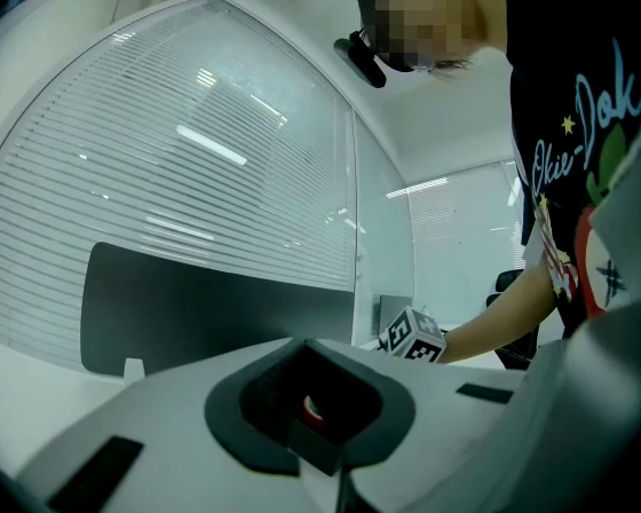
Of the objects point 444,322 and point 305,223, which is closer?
point 305,223

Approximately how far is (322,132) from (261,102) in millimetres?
353

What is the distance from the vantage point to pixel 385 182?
132.9 cm

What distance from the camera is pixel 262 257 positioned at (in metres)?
0.468

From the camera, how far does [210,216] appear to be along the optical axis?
36.2cm

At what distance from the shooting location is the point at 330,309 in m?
0.593

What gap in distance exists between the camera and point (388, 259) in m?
1.161

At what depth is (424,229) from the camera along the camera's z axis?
177.0 cm

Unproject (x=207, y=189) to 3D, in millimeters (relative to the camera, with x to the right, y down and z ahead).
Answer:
(-276, -166, 357)

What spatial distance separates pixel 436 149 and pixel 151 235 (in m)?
2.554

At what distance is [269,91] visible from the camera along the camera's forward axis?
522 millimetres

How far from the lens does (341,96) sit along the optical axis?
3.331ft

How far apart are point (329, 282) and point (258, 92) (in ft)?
2.643

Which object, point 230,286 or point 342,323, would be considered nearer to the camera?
point 230,286

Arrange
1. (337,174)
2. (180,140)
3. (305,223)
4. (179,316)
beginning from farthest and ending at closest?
(337,174)
(305,223)
(180,140)
(179,316)

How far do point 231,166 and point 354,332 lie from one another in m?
0.807

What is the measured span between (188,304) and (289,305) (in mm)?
254

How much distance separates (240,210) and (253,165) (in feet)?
0.519

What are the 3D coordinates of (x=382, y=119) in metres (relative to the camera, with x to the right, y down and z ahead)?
(0.701, -1.456, 1.519)

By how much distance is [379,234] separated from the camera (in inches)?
42.62

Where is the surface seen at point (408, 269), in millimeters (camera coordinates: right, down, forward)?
(821, 126, 1548)

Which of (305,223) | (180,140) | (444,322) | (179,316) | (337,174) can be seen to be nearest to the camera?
(179,316)

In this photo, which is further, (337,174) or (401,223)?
(401,223)
